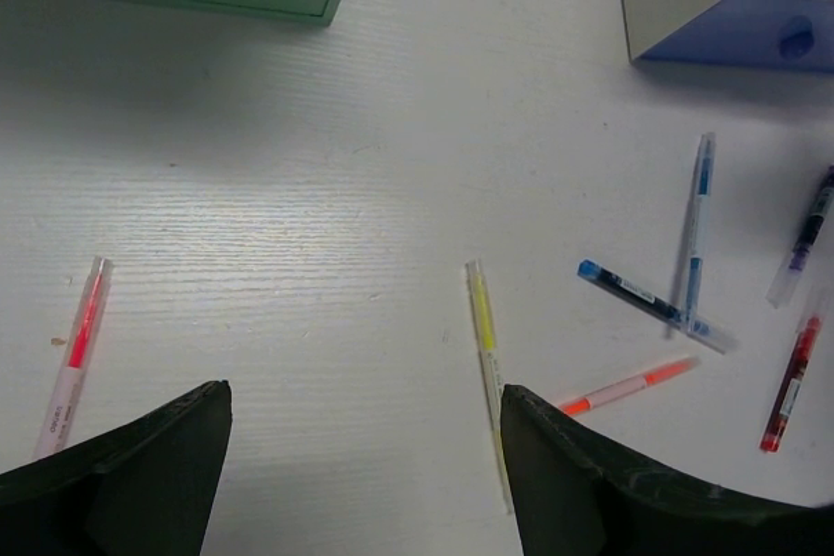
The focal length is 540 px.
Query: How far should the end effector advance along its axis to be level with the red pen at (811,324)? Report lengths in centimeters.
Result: Looks like 19.4 cm.
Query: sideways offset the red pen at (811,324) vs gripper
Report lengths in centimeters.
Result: It's 34.1 cm right.
